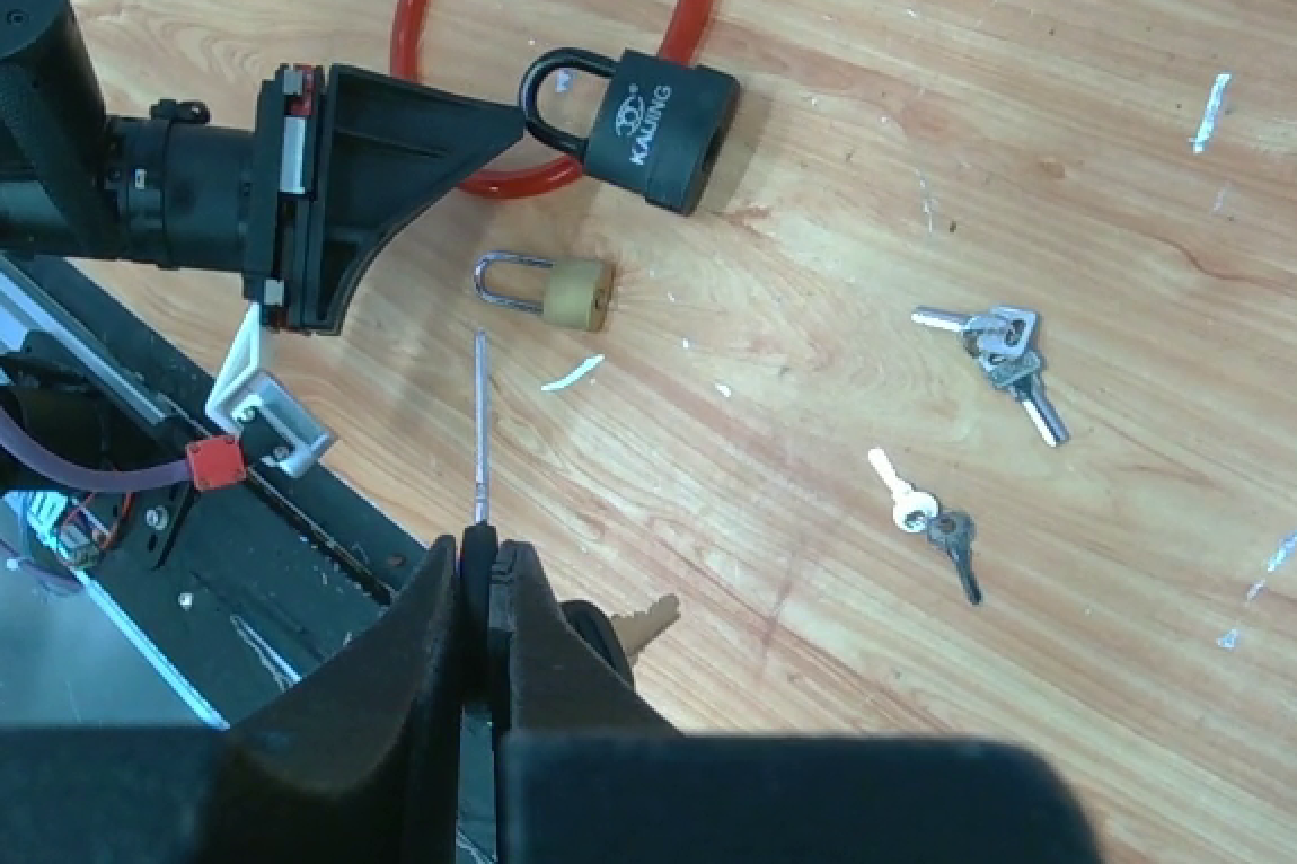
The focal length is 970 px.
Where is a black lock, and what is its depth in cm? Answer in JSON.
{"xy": [666, 111], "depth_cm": 38.2}
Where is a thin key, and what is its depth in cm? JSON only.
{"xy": [1031, 393], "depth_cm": 33.6}
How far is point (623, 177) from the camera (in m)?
0.397
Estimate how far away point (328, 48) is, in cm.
52.8
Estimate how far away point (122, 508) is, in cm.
58.7
